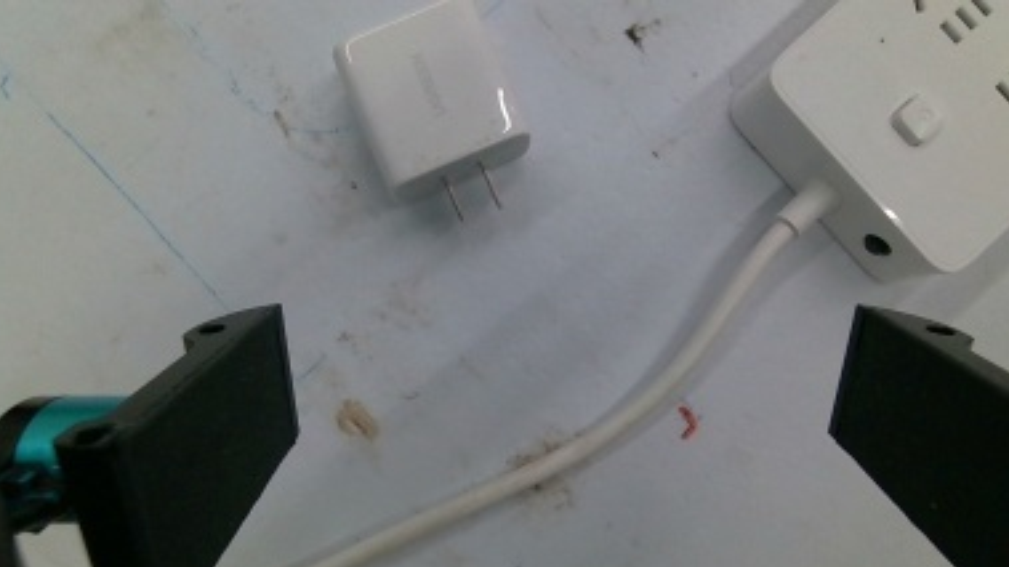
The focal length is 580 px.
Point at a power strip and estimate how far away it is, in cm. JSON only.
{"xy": [909, 107], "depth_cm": 17.3}
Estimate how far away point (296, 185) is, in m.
0.197
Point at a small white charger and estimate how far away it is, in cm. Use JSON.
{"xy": [419, 65], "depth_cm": 17.3}
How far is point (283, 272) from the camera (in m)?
0.197
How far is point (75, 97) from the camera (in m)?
0.196
